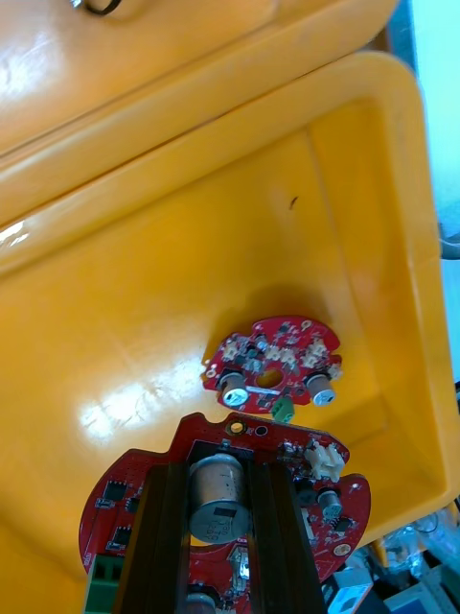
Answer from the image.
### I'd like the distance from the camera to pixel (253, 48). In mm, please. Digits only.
119

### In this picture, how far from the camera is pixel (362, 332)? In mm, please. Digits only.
268

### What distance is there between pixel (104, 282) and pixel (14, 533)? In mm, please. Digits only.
223

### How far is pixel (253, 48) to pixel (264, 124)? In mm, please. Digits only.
23

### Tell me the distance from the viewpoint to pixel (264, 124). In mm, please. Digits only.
130

